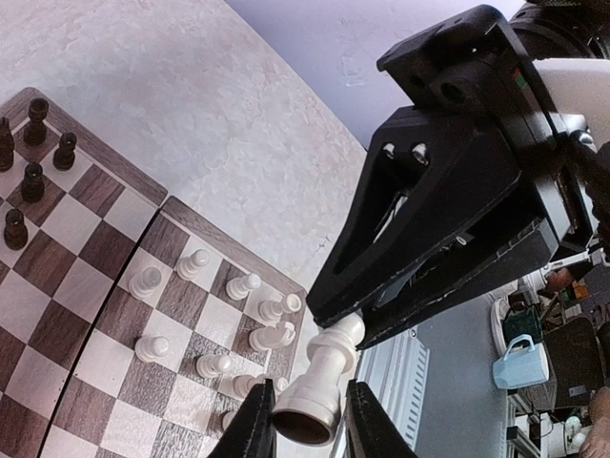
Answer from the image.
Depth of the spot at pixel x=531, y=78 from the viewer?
Approx. 7.5 cm.
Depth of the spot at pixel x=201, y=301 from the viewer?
Approx. 21.7 cm.
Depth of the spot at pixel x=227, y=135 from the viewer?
Approx. 33.8 cm.
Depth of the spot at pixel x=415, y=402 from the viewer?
Approx. 36.8 cm.
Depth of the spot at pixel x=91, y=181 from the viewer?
Approx. 19.0 cm.
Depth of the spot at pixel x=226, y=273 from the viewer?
Approx. 24.0 cm.
